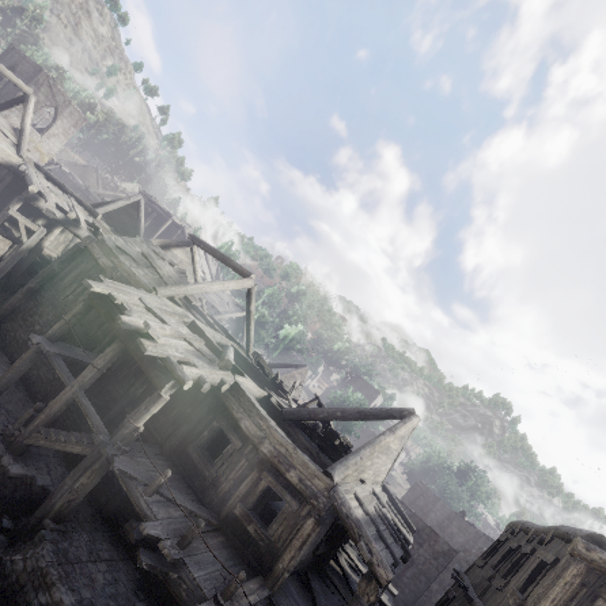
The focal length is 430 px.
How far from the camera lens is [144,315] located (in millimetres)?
12877

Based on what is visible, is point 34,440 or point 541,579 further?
point 34,440

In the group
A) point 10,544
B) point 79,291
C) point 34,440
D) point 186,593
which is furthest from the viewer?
point 79,291

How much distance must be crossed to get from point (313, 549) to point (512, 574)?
18.4 ft

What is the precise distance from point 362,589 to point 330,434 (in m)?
6.06

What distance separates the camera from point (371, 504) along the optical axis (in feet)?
46.1

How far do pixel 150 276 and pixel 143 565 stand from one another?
35.7ft

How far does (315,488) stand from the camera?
37.7 ft

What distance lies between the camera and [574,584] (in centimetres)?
867

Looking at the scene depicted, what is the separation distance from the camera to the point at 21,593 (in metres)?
9.32

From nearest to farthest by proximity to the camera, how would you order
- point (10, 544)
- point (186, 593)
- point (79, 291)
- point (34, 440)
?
point (186, 593) < point (10, 544) < point (34, 440) < point (79, 291)

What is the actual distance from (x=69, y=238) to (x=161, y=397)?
18.4 metres

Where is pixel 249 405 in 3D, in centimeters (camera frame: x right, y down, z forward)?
(-166, 315, 1303)

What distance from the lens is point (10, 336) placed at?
56.1ft

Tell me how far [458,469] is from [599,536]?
67.2 metres

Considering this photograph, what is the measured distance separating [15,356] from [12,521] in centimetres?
743

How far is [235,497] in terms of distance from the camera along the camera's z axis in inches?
471

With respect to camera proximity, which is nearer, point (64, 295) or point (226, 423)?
point (226, 423)

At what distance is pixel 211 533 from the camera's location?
36.7 feet

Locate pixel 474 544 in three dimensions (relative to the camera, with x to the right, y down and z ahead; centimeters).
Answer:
(1742, 2476, 4445)

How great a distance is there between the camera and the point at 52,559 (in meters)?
9.69

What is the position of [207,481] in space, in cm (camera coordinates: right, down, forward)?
(-283, 525, 1241)

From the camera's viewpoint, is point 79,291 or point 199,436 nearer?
point 199,436
